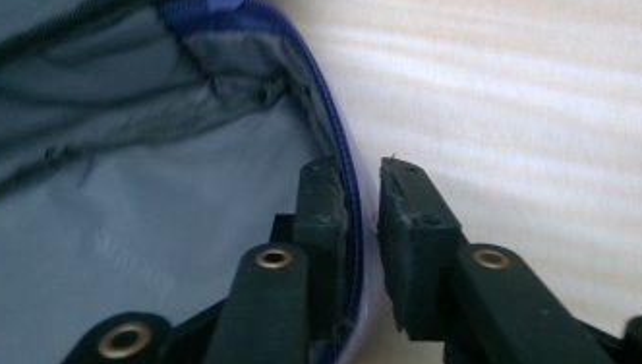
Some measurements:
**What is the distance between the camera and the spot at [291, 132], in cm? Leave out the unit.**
14.9

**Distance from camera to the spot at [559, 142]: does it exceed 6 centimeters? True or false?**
True.

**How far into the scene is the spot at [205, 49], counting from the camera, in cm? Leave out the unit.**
15.0

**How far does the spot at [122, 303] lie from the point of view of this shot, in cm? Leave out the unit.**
13.4

